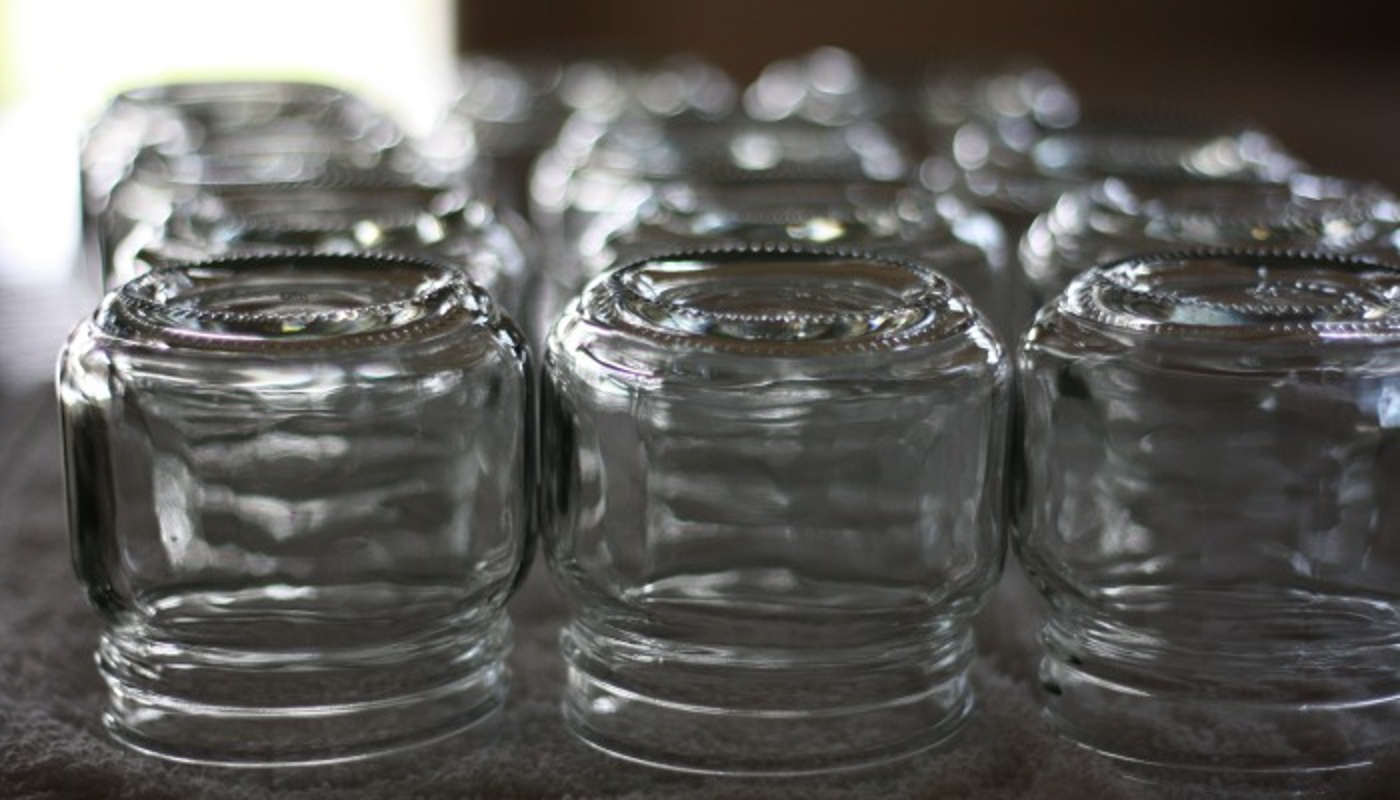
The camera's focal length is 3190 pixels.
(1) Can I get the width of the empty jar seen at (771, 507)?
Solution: 76 millimeters
